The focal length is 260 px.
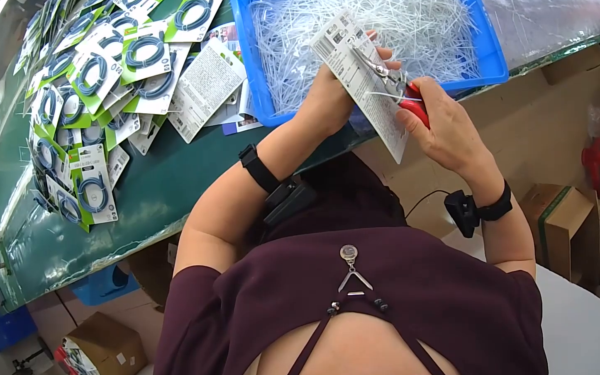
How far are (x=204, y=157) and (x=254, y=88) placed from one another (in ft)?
0.553

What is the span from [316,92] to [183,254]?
262 mm

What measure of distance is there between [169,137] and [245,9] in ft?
0.910

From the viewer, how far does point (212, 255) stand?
0.303 m

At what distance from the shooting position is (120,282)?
3.479 ft

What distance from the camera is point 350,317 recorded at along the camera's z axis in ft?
0.624

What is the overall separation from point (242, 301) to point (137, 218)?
0.421 meters

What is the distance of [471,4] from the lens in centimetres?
28.9

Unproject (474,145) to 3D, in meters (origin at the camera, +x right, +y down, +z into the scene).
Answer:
(0.204, -0.048, 0.244)

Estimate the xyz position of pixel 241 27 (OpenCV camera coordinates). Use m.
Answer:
(-0.092, -0.249, 0.333)

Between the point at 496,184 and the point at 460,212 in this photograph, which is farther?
the point at 460,212

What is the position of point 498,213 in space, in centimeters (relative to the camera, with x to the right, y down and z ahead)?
(25.7, 3.5, 25.6)

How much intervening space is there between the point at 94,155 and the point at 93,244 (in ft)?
0.873

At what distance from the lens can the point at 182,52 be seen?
15.74 inches

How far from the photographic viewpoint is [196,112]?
1.359 ft

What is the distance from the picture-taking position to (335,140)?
1.338 feet

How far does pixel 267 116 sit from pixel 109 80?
0.307m

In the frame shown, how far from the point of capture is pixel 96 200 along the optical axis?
0.443 meters

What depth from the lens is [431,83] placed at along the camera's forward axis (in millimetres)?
255
